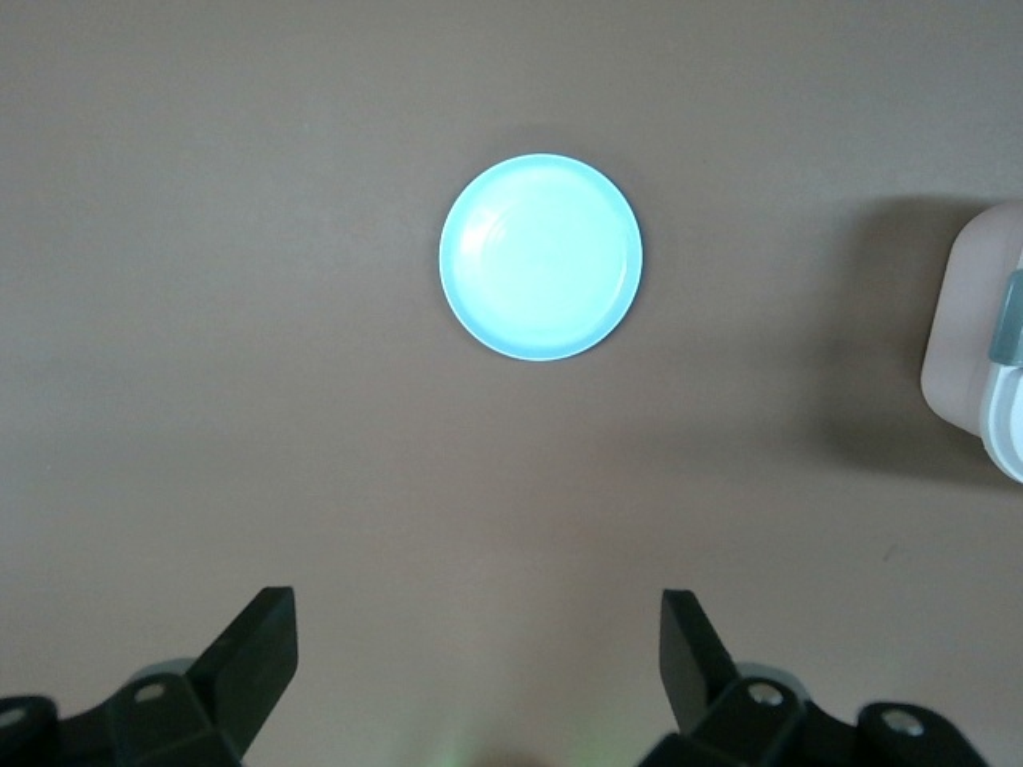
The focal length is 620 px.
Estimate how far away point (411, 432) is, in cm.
62.6
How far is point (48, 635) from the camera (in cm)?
70.4
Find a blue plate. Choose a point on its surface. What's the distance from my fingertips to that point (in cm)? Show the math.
Where the fingertips would meet: at (477, 624), depth ≈ 16.4 cm
Blue plate: at (541, 248), depth ≈ 57.4 cm
Forward = object depth − fingertip depth = 57.4 − 16.4 = 41.0 cm
Right of the fingertips ≈ 3.3 cm
Down from the fingertips ≈ -19.4 cm
Total distance = √(forward² + right² + down²) = √(41.0² + 3.3² + (-19.4)²) = 45.5 cm
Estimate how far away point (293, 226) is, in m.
0.597
